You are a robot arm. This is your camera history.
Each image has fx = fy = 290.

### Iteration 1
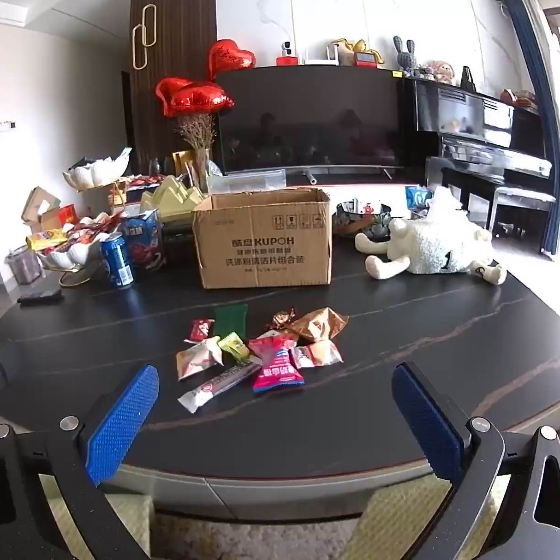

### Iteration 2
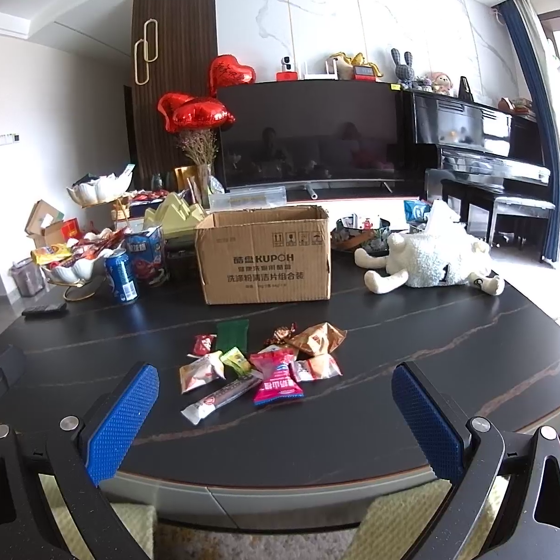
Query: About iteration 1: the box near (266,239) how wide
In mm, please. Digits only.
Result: 231
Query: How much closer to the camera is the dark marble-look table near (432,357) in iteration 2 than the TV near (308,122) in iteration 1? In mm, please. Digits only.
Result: 1282
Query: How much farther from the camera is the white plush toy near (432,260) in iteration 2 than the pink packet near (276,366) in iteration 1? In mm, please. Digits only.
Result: 183
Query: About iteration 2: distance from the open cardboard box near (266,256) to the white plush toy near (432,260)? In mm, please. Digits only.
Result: 327
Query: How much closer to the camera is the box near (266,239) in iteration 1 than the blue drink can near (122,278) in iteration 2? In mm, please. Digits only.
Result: 76
